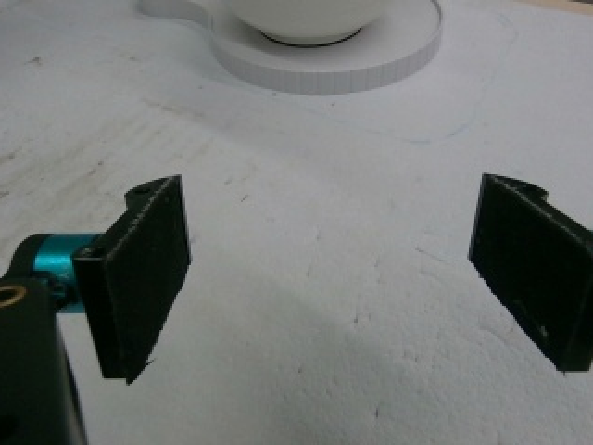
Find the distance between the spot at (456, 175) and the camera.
approx. 19.6 cm
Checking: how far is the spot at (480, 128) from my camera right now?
approx. 21.7 cm
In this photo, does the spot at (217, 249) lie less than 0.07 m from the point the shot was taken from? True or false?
false
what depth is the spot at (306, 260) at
approx. 16.8 cm
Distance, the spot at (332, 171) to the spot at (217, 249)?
approx. 6.9 cm
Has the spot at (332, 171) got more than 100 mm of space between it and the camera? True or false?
true
